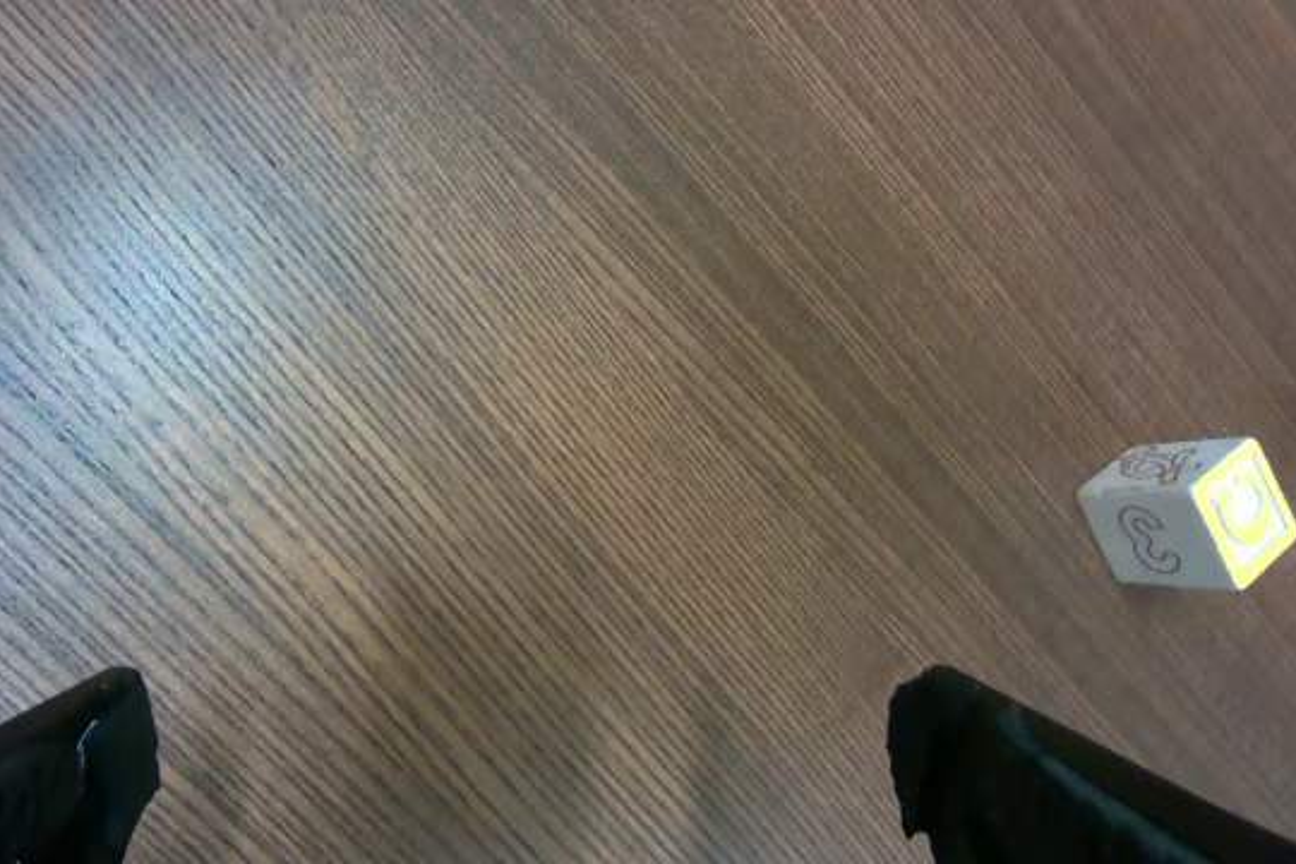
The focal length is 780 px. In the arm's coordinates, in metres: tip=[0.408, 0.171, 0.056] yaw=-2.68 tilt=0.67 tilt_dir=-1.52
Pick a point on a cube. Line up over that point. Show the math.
Cube: pixel (1184, 505)
Where the gripper would land: (431, 642)
Offset right in the picture ≈ 0.187 m
Offset up in the picture ≈ 0.032 m
Picture right, in the arm's axes = (cos(yaw), sin(yaw)) = (cos(-2.68), sin(-2.68)) = (-0.895, -0.445)
Picture up, in the arm's axes = (-sin(yaw), cos(yaw)) = (0.445, -0.895)
Move = offset right × picture right + offset up × picture up = 0.187 × (-0.895, -0.445) + 0.032 × (0.445, -0.895) = (-0.153, -0.112) m
Target = tip + move = (0.408, 0.171) + (-0.153, -0.112) = (0.255, 0.059) m
Distance to move = √((-0.153)² + (-0.112)²) = 0.190 m
Already lined up (within 0.02 m)? 0.190 ≥ 0.02, so no
